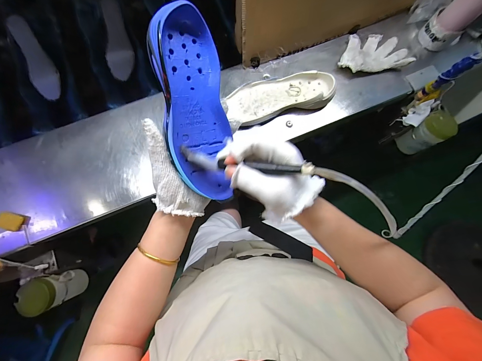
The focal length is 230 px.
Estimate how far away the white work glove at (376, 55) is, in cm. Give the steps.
Edges: (339, 59), (416, 59)
Physical span ≈ 19.5 cm
Apparent span = 416 − 339 = 77 px
Distance from the camera = focal length × physical span ÷ apparent span = 230 × 19.5 ÷ 77 = 58.2 cm
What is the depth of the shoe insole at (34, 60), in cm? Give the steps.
Edges: (8, 16), (58, 98)
Physical span ≈ 24.4 cm
Apparent span = √((58 − 8)² + (98 − 16)²) = 96 px
Distance from the camera = focal length × physical span ÷ apparent span = 230 × 24.4 ÷ 96 = 58.5 cm
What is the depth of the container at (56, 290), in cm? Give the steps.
Edges: (15, 307), (86, 272)
Physical span ≈ 19.6 cm
Apparent span = √((86 − 15)² + (307 − 272)²) = 79 px
Distance from the camera = focal length × physical span ÷ apparent span = 230 × 19.6 ÷ 79 = 57.1 cm
